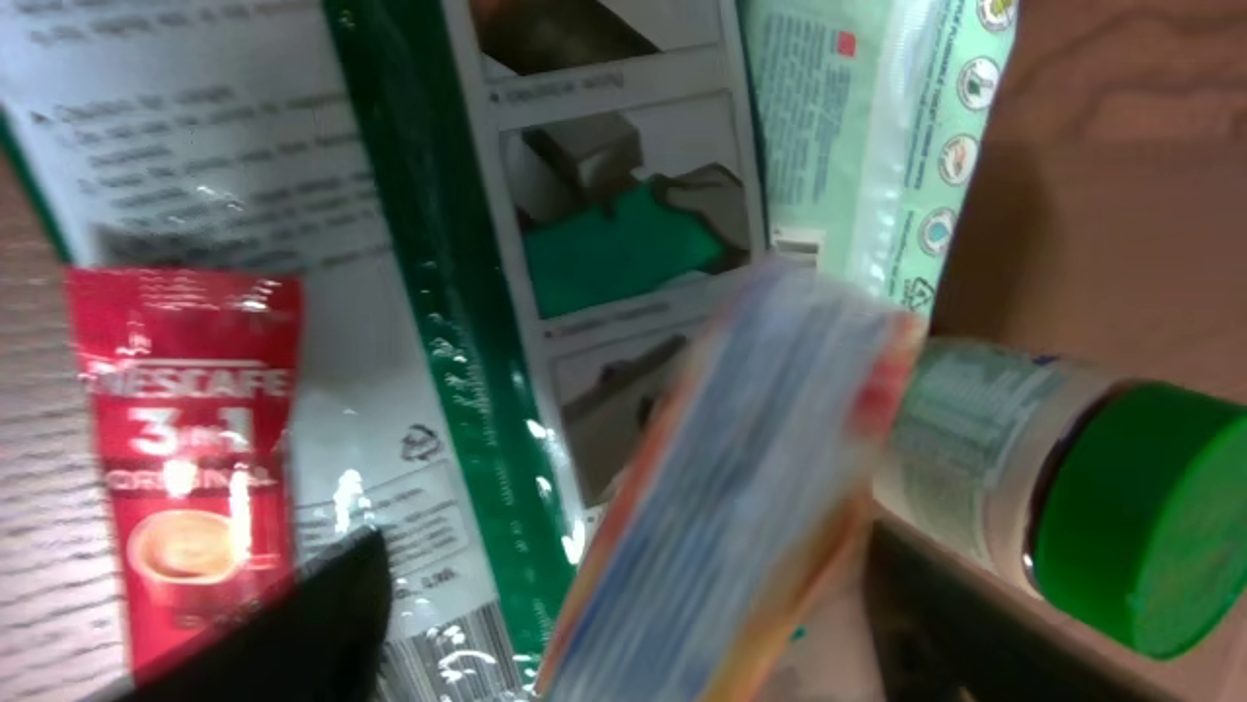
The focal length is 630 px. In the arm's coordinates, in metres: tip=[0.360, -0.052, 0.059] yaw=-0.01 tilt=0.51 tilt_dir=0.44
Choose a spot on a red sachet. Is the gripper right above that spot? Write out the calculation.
Red sachet: pixel (184, 332)
Going straight down, the gripper lands at: (515, 463)
Gap right in the image ≈ -0.056 m
Gap up in the image ≈ 0.034 m
Image right, in the arm's axes = (cos(yaw), sin(yaw)) = (cos(-0.01), sin(-0.01)) = (1.000, -0.010)
Image up, in the arm's axes = (-sin(yaw), cos(yaw)) = (0.010, 1.000)
Move = gap right × image right + gap up × image up = -0.056 × (1.000, -0.010) + 0.034 × (0.010, 1.000) = (-0.056, 0.035) m
Goal = tip + move = (0.360, -0.052) + (-0.056, 0.035) = (0.304, -0.017) m
Distance to move = √((-0.056)² + 0.035²) = 0.066 m
Lined up (within 0.02 m)? 0.066 ≥ 0.02, so no
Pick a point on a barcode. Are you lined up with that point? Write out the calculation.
Barcode: pixel (453, 663)
Going straight down, the gripper lands at: (515, 463)
Gap right in the image ≈ -0.014 m
Gap up in the image ≈ -0.051 m
Image right, in the arm's axes = (cos(yaw), sin(yaw)) = (cos(-0.01), sin(-0.01)) = (1.000, -0.010)
Image up, in the arm's axes = (-sin(yaw), cos(yaw)) = (0.010, 1.000)
Move = gap right × image right + gap up × image up = -0.014 × (1.000, -0.010) + (-0.051) × (0.010, 1.000) = (-0.015, -0.051) m
Goal = tip + move = (0.360, -0.052) + (-0.015, -0.051) = (0.345, -0.103) m
Distance to move = √((-0.015)² + (-0.051)²) = 0.053 m
Lined up (within 0.02 m)? 0.053 ≥ 0.02, so no
